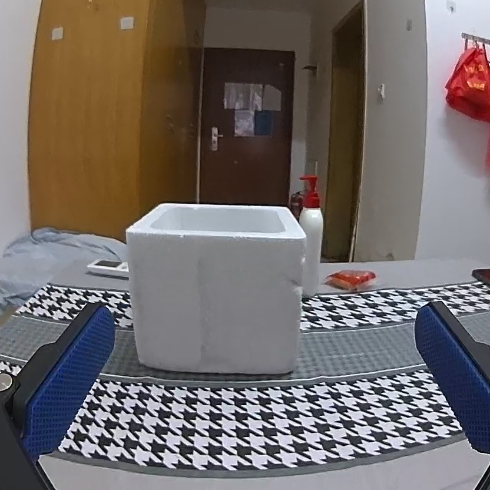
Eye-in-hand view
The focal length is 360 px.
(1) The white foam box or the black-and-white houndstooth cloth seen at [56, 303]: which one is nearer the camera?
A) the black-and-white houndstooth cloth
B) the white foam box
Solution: B)
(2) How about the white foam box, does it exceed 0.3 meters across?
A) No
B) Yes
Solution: A)
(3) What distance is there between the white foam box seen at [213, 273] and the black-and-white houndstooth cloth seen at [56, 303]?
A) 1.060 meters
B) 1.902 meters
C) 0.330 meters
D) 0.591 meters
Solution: C)
